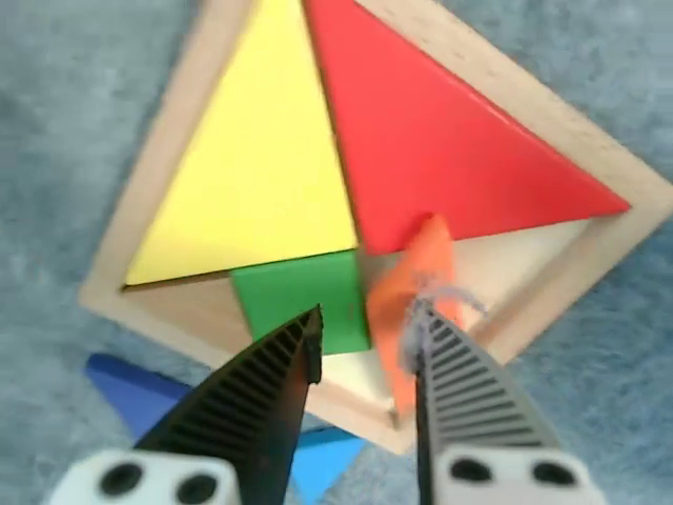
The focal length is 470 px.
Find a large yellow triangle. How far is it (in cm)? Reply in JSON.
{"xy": [252, 168], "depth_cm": 12.0}
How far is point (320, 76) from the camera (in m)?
0.11
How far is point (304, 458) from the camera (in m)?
0.18
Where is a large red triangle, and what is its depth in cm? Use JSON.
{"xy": [442, 137], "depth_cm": 11.4}
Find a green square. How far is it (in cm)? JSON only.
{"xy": [300, 300], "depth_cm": 13.8}
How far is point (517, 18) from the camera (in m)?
0.11
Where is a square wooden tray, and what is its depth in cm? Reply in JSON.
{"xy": [589, 147], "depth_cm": 11.6}
